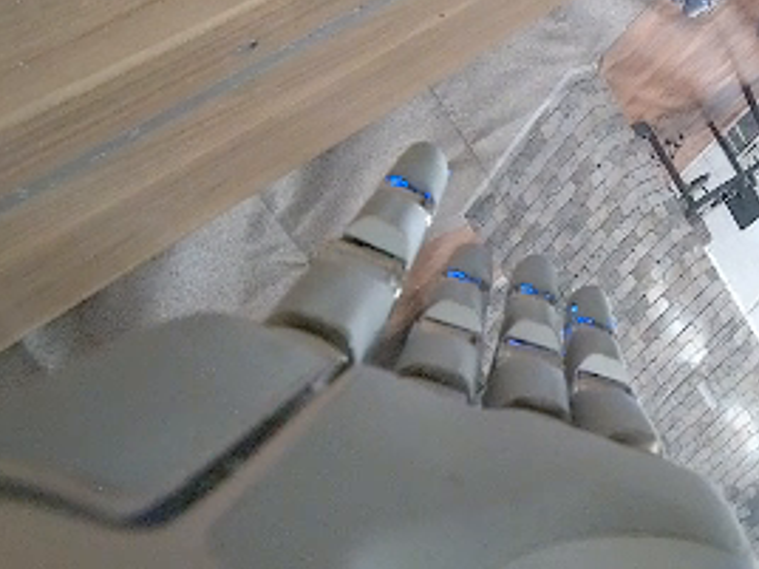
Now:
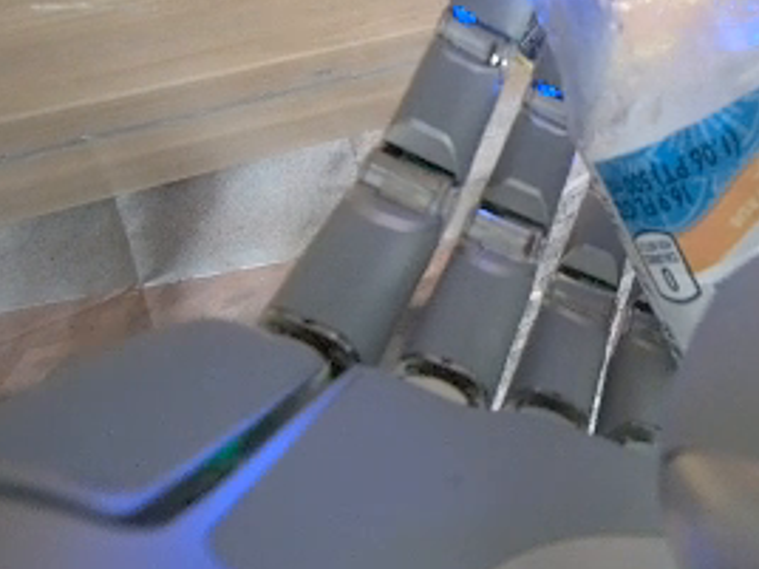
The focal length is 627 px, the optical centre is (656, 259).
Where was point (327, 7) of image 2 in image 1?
out of view
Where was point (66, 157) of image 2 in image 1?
out of view
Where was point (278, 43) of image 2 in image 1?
out of view
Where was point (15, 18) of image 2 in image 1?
out of view
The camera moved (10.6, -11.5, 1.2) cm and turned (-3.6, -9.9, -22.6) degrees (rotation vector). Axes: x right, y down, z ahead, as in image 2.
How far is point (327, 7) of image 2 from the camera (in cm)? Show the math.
Same point in image 1: out of view, so can't triangulate
Depth ≈ 30.7 cm
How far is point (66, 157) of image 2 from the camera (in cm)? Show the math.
Same point in image 1: out of view, so can't triangulate
Depth ≈ 43.1 cm
